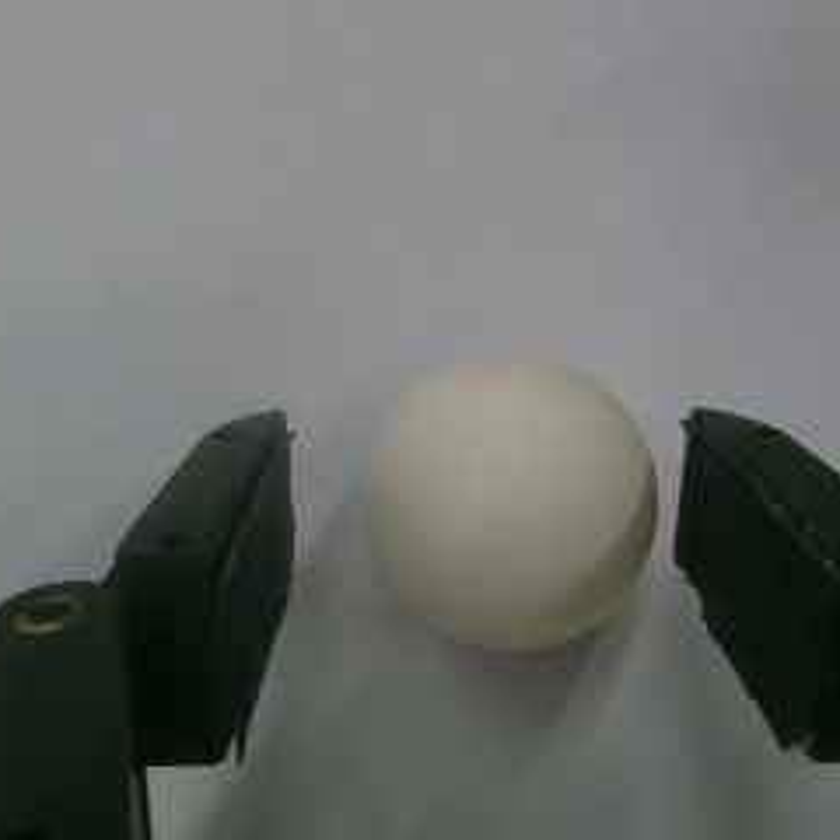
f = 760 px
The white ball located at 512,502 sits 91 millimetres from the camera.
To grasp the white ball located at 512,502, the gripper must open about 32 millimetres.
